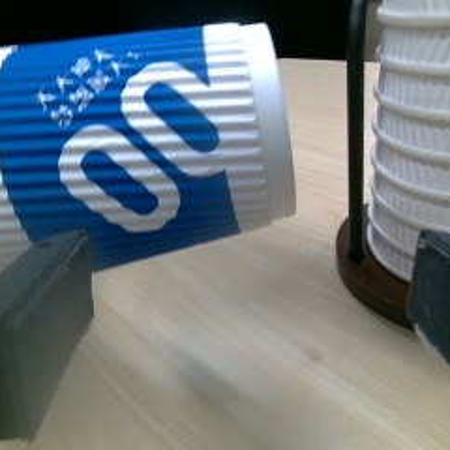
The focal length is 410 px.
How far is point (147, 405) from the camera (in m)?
0.165
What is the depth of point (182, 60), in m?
0.098
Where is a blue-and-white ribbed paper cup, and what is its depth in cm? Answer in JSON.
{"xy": [109, 135], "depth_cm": 9.6}
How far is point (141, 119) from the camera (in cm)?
9.6
